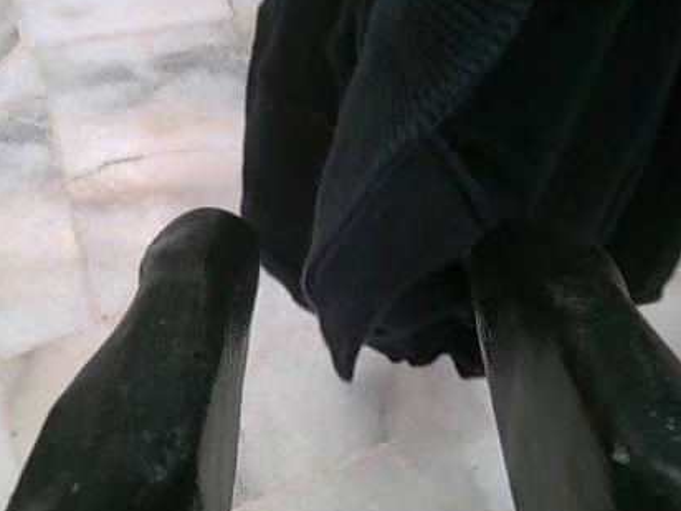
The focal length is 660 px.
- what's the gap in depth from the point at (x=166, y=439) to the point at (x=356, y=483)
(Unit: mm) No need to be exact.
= 616
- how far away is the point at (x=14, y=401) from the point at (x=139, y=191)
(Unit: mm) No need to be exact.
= 270
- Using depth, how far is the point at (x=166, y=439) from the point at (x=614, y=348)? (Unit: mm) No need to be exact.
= 43
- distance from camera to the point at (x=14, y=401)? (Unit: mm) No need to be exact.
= 683
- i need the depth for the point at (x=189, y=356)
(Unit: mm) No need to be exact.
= 63
